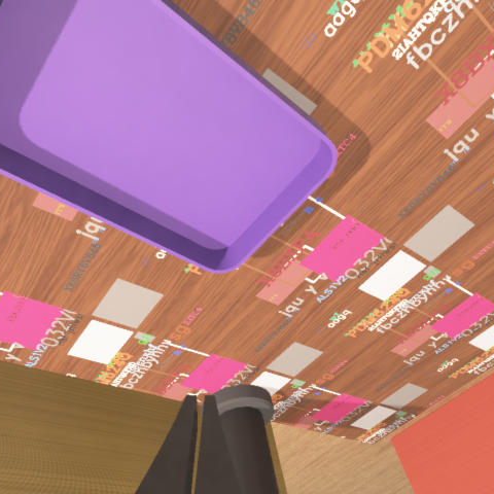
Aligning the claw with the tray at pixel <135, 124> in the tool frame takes 2 inches to the left and 2 inches up.
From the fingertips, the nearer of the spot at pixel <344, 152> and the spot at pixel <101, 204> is the spot at pixel <101, 204>.
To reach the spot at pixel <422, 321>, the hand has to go right.
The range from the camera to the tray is 11 inches.
